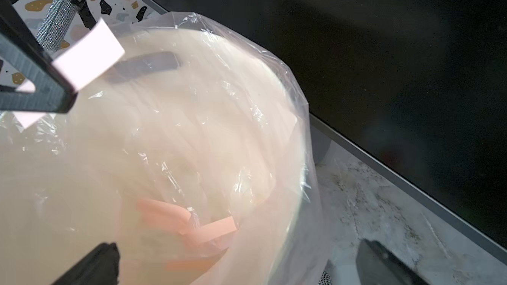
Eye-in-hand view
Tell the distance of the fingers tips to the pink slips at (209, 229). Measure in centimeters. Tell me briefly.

The straight-line distance between the gripper tips and the pink slips at (209, 229) is 28.9cm.

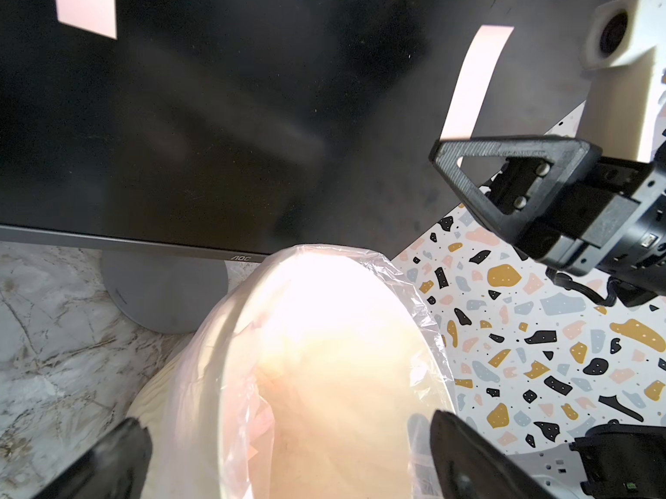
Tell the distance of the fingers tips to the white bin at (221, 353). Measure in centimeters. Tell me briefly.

The straight-line distance between the gripper tips and the white bin at (221, 353) is 7.0cm.

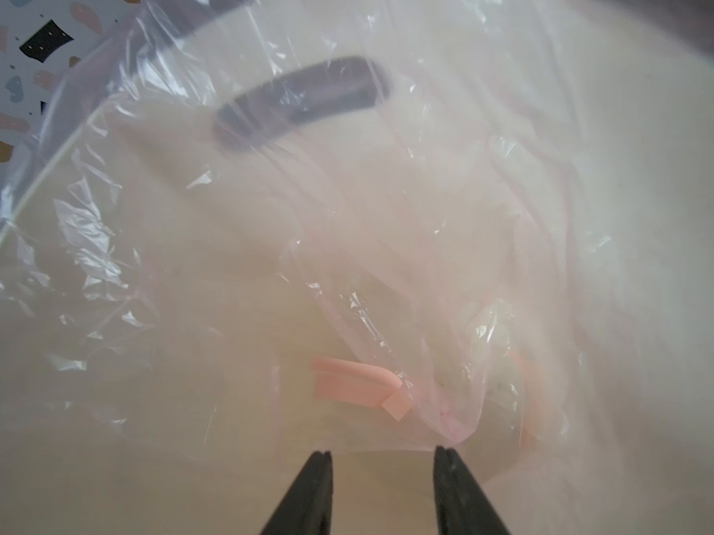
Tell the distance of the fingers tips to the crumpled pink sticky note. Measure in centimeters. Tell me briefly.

The straight-line distance between the gripper tips and the crumpled pink sticky note is 16.6cm.

